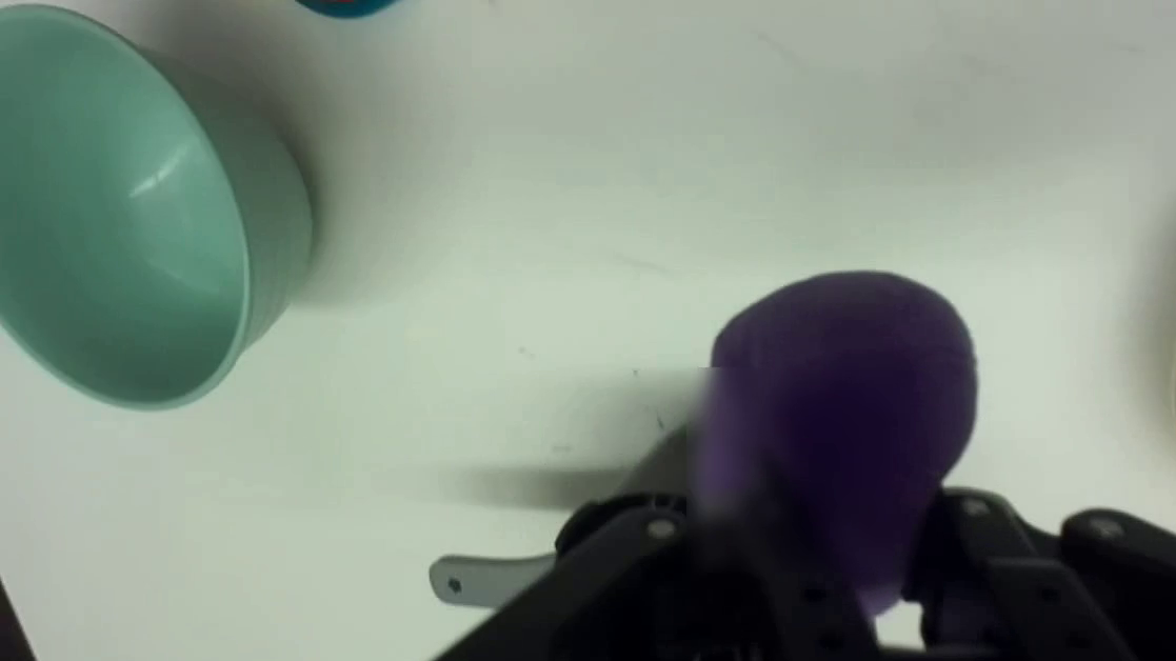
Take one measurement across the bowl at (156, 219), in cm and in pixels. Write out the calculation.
True size ~ 15.0 cm
Edges: (155, 58), (155, 407)
Apparent size = 407 - 58 = 349 px
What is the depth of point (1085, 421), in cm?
31.5
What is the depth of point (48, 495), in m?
0.541
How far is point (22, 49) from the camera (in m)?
0.313
